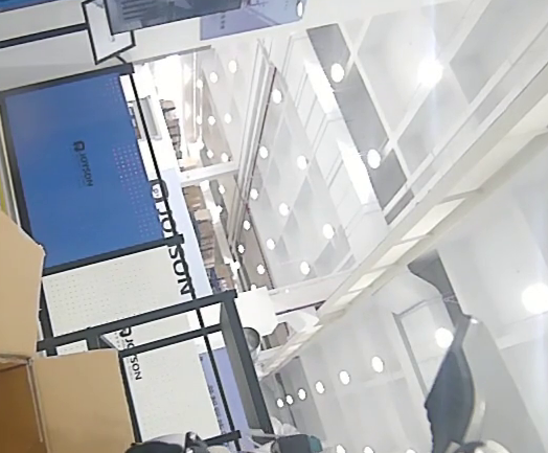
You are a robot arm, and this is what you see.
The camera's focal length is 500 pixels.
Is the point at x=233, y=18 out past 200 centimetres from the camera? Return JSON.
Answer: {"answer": true}
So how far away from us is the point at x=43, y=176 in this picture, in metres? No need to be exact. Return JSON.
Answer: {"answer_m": 3.34}
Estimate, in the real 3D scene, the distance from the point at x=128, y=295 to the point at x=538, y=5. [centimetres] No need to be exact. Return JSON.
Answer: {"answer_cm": 428}
